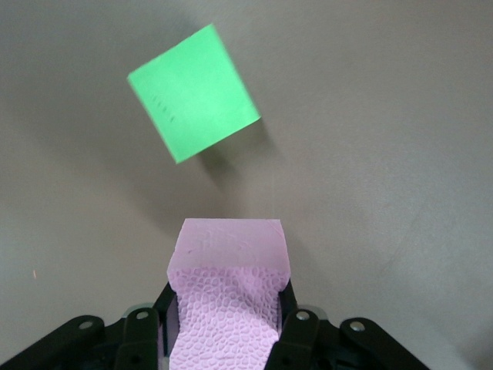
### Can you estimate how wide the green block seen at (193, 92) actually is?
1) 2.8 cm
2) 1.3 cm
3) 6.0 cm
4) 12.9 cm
3) 6.0 cm

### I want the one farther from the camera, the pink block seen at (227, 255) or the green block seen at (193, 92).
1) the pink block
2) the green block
2) the green block

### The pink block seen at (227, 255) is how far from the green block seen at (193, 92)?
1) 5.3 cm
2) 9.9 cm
2) 9.9 cm

